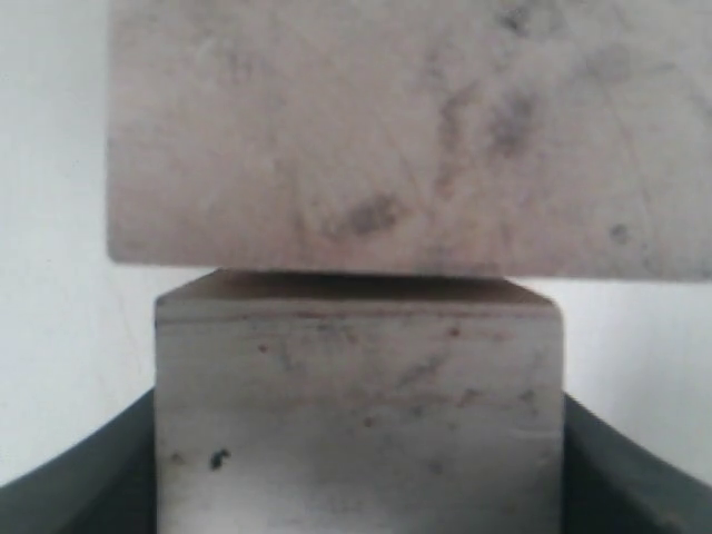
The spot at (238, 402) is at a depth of three inches.
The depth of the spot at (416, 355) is three inches.
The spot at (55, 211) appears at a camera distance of five inches.
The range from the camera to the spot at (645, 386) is six inches.
